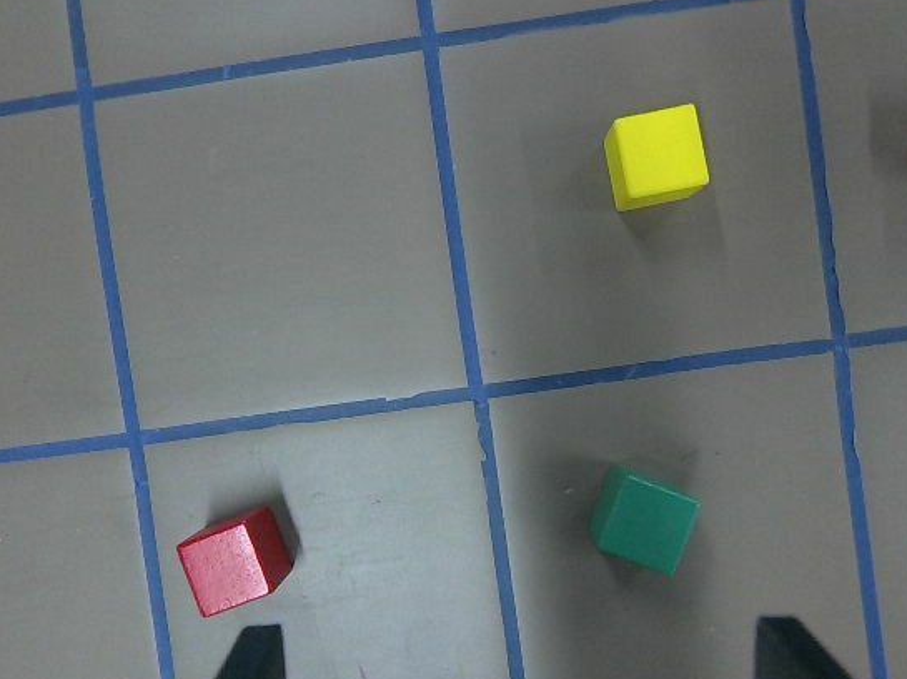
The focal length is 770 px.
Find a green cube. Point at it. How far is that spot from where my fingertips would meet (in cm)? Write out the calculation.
Where the fingertips would meet: at (513, 637), depth ≈ 16.0 cm
Green cube: at (643, 520), depth ≈ 46.5 cm
Forward = object depth - fingertip depth = 46.5 - 16.0 = 30.5 cm
Right of the fingertips ≈ 10.2 cm
Down from the fingertips ≈ 3.9 cm
Straight-line distance = √(forward² + right² + down²) = √(30.5² + 10.2² + 3.9²) = 32.4 cm
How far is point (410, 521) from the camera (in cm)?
52.4
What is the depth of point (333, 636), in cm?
52.8
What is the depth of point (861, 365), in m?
0.509
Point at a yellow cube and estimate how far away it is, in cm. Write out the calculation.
Position in the image: (654, 148)
Edge pixels: (647, 112), (665, 201)
Size in the image = √((665 - 647)² + (201 - 112)²) = 91 px
Physical size ≈ 5.5 cm
Depth = focal length · physical size / size in the image = 770 · 5.5 / 91 = 46.5 cm
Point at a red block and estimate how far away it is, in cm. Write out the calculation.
Position in the image: (237, 561)
Edge pixels: (189, 579), (284, 543)
Size in the image = √((284 - 189)² + (579 - 543)²) = 102 px
Physical size ≈ 6.3 cm
Depth = focal length · physical size / size in the image = 770 · 6.3 / 102 = 47.6 cm
